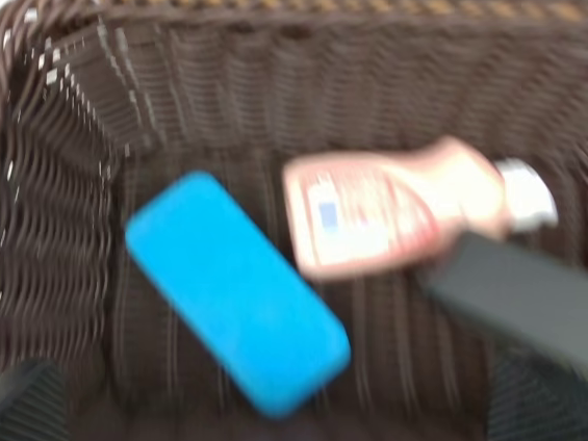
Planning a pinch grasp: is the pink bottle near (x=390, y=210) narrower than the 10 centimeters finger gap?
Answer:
yes
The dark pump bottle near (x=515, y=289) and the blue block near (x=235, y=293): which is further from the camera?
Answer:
The blue block is further.
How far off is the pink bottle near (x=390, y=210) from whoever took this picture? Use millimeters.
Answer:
It's about 272 millimeters away.
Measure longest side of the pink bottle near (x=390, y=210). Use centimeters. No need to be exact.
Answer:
It comes to about 11 centimeters.
